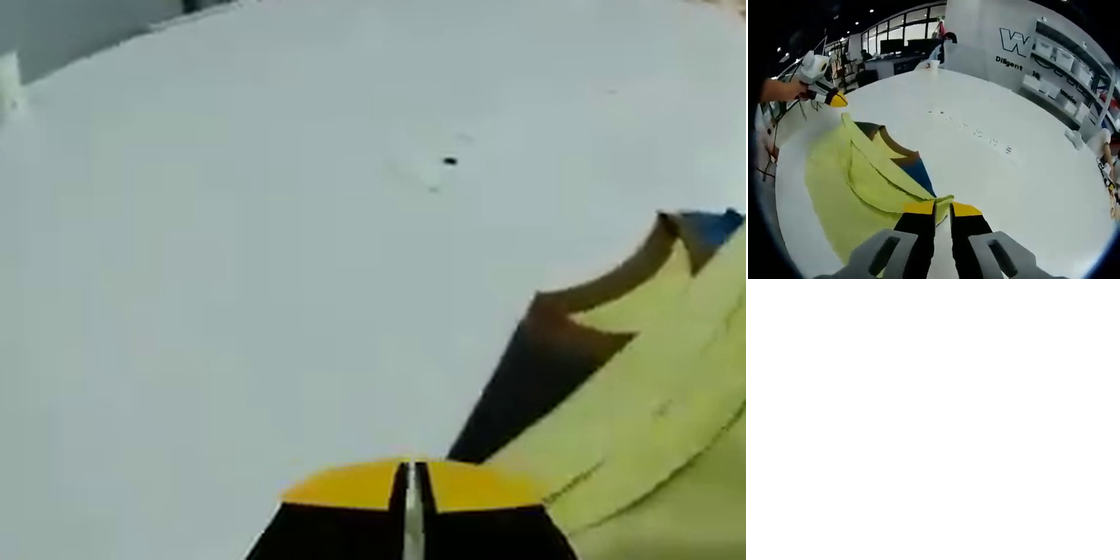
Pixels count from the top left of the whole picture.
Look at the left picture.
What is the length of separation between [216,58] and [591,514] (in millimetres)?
565

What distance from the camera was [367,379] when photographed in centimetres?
21.0

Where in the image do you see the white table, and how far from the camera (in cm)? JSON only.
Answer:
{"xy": [210, 294], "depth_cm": 24.9}

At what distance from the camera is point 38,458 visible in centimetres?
18.0

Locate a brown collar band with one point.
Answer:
(596, 298)

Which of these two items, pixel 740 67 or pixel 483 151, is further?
pixel 740 67

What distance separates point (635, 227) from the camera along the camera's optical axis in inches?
10.44

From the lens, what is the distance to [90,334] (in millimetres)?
232

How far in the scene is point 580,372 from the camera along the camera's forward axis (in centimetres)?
19.8

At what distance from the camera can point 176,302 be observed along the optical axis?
9.66 inches

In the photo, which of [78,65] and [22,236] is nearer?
[22,236]

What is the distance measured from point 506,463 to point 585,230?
0.160m

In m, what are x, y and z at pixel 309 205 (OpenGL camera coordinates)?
(-0.040, 0.047, -0.295)

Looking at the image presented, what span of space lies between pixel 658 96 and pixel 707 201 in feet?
0.603

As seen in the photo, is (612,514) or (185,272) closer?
(612,514)

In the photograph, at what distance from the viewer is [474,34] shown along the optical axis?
0.516 metres

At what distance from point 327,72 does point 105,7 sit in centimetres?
74.9

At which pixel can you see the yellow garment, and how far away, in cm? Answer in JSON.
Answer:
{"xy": [740, 406], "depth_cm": 16.1}

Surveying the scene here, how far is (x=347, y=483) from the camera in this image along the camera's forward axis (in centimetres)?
9.6

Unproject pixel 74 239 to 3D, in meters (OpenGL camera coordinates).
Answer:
(-0.215, 0.025, -0.289)
